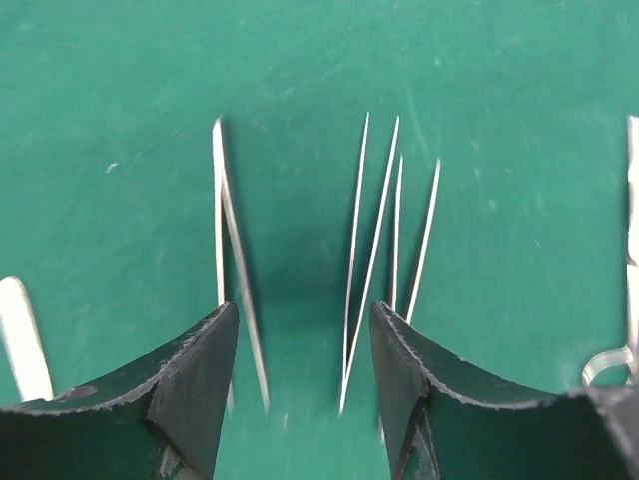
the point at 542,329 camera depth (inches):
7.2
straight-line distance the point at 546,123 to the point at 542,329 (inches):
3.7
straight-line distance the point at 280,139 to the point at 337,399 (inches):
4.9
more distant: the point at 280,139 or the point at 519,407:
point at 280,139
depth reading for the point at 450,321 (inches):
7.1
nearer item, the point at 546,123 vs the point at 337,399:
point at 546,123
